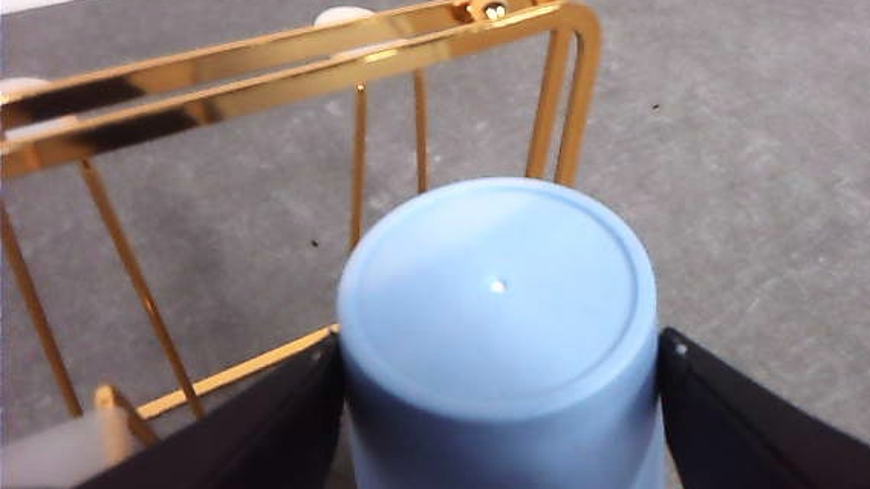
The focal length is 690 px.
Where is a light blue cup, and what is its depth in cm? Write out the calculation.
Location: (497, 298)
Edge pixels: (348, 391), (654, 375)
Apparent size = sqrt((654 - 348)^2 + (391 - 375)^2) = 306 px
Physical size ≈ 4.9 cm
Depth = focal length * physical size / apparent size = 690 * 4.9 / 306 = 11.0 cm
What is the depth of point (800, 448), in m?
0.087
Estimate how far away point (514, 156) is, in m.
0.393
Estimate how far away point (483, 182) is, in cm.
13.7
